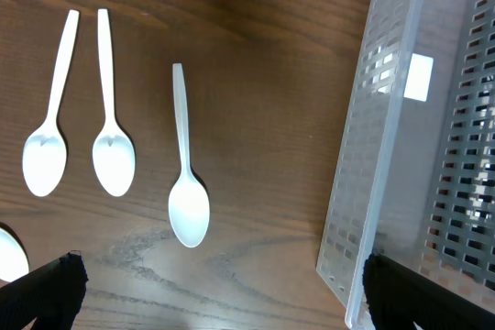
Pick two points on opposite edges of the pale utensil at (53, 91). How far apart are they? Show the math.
Physical span ≈ 14.5 cm
Endpoints: (39, 195), (61, 36)
Span in pixels = √((61 − 39)² + (195 − 36)²) = 161 px
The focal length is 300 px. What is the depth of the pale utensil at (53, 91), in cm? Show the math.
Depth = focal length × physical span / span in pixels = 300 × 14.5 / 161 = 27.0 cm
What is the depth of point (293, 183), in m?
0.294
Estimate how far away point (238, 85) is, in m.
0.284
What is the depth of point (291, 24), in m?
0.287
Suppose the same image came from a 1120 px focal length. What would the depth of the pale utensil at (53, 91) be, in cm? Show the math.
Depth = focal length × physical span / span in pixels = 1120 × 14.5 / 161 = 100.9 cm
